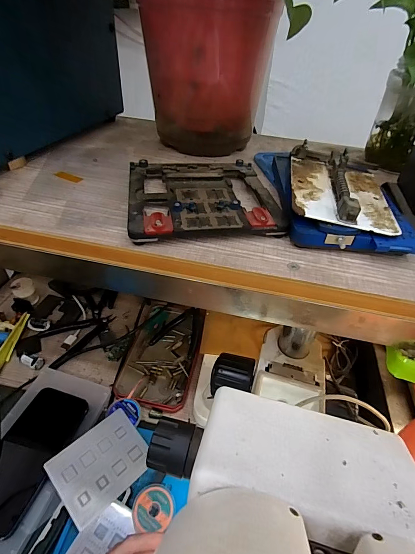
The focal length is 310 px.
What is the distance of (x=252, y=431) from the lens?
0.161m

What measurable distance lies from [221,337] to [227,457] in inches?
14.20

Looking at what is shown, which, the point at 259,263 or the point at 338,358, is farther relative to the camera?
the point at 338,358

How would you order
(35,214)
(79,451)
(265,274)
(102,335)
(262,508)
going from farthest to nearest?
(102,335), (79,451), (35,214), (265,274), (262,508)

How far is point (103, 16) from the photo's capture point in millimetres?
346

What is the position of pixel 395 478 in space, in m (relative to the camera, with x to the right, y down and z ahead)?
(0.090, 0.096, 0.147)

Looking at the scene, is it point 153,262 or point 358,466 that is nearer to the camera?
point 358,466

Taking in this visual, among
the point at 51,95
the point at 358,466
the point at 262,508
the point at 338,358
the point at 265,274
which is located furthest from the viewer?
the point at 338,358

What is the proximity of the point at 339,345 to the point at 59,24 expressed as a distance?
53.4 cm

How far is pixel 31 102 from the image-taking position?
0.957ft

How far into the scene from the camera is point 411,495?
139 millimetres

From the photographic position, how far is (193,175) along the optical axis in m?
0.288

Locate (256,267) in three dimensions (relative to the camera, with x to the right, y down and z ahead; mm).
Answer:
(33, -6, 208)

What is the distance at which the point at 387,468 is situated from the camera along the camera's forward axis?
152 mm

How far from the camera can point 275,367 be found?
28.6 centimetres

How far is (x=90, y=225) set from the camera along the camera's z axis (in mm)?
233

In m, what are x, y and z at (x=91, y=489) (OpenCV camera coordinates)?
(-0.129, 0.236, 0.348)

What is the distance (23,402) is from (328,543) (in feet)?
1.332

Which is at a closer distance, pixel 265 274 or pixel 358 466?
pixel 358 466

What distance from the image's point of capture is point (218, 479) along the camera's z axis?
0.132 meters

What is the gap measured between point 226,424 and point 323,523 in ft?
0.189

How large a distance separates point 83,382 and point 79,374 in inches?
1.77

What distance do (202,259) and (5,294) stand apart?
0.518 meters
